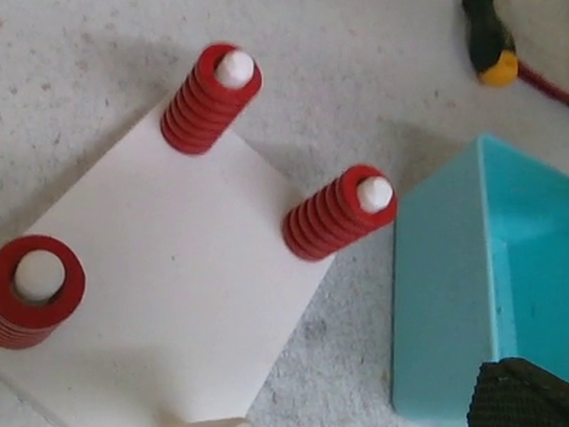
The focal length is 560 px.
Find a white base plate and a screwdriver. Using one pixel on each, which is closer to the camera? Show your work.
White base plate: pixel (168, 316), depth ≈ 23.9 cm
Screwdriver: pixel (484, 46), depth ≈ 43.2 cm
Comparison: 23.9 < 43.2
Closer: white base plate
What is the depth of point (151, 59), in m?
0.306
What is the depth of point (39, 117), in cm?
26.3
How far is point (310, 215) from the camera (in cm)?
25.9
